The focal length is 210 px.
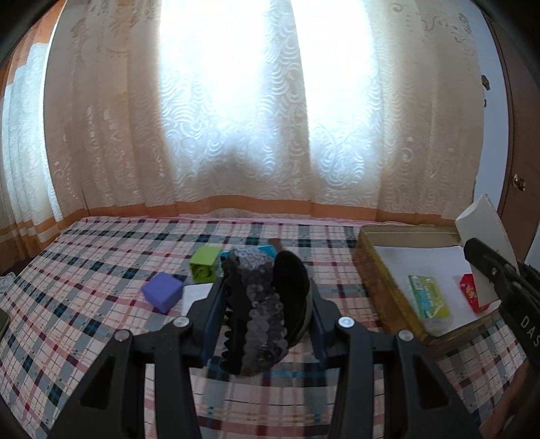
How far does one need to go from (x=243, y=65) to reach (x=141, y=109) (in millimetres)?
204

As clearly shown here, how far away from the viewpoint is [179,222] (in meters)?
0.389

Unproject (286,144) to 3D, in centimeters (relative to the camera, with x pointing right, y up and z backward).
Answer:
(3.7, 14.7, -32.8)

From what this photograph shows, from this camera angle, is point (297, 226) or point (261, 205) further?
point (261, 205)

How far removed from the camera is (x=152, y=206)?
0.411 m

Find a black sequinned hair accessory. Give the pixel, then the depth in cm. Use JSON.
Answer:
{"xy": [260, 304], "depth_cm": 9.5}

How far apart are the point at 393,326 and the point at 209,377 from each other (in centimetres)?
17.9

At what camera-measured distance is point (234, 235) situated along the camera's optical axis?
0.350 metres

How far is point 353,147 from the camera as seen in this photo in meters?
0.318

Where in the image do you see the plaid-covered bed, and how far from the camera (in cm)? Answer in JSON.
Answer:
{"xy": [101, 263], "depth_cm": 26.6}

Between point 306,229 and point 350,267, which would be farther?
point 306,229

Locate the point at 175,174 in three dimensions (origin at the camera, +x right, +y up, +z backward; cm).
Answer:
(-17.3, 11.0, -36.5)

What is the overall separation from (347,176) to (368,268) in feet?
0.627

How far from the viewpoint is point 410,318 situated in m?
0.134

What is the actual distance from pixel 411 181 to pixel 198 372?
47.3 centimetres

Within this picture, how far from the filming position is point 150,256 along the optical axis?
0.293 metres

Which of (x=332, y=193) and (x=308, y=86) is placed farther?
(x=332, y=193)

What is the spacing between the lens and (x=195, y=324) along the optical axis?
2.96 inches

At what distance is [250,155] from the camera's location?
14.29 inches
